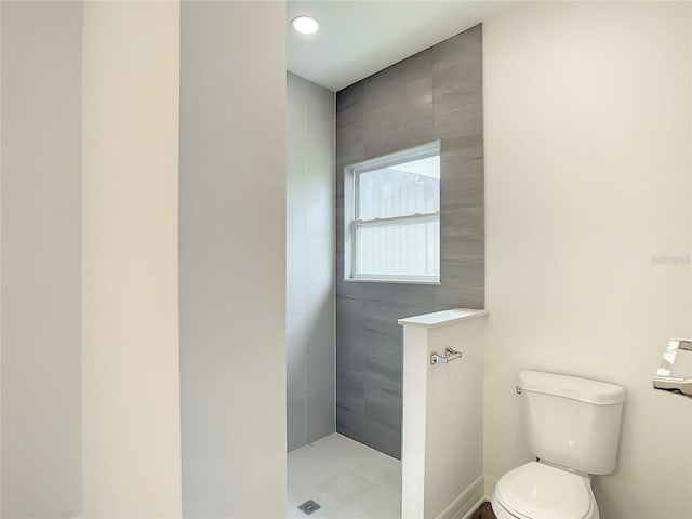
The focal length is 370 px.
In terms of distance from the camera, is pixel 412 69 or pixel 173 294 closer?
pixel 173 294

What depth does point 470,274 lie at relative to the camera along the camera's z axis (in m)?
2.09

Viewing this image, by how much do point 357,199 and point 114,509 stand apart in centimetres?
241

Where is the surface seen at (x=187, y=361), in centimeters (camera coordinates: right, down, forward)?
(-22, 14, 50)

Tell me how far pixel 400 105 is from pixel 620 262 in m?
1.56

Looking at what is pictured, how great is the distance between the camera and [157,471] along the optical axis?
555 mm

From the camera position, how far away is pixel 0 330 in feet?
2.37

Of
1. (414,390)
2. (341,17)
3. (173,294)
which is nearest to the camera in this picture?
(173,294)

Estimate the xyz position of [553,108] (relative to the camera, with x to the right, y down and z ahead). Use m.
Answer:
(1.02, -0.74, 1.81)

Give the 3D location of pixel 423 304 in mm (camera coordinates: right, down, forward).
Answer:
(487, 283, 2312)

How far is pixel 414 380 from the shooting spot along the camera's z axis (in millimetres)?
1635

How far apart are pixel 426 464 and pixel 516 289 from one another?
3.18 ft

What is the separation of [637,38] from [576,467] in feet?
6.20

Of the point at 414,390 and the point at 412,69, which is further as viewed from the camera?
the point at 412,69

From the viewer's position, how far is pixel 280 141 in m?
0.61

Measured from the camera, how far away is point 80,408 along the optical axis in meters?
0.83

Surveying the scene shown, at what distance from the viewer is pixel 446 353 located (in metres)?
1.71

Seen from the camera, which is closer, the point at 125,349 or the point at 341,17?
the point at 125,349

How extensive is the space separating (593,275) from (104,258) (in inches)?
74.3

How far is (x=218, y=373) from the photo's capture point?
54 centimetres

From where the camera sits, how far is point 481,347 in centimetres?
203

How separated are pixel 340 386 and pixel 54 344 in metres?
2.27

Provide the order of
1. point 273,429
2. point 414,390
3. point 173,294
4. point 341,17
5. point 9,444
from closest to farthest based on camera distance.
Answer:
point 173,294 → point 273,429 → point 9,444 → point 414,390 → point 341,17
